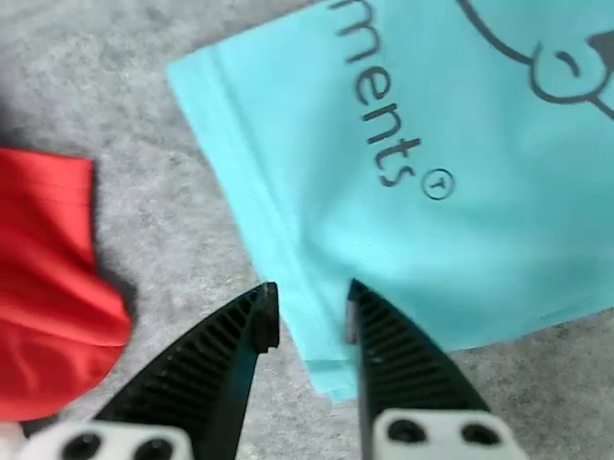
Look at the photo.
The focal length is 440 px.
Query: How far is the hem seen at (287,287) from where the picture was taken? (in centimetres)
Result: 18.2 centimetres
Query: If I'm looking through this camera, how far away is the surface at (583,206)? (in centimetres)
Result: 16.7 centimetres
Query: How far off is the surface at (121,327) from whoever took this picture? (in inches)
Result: 7.1 inches
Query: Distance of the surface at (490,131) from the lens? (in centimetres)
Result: 16.3 centimetres
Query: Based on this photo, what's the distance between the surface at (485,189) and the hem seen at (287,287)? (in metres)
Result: 0.087 metres
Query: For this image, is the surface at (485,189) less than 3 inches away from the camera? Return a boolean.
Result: false
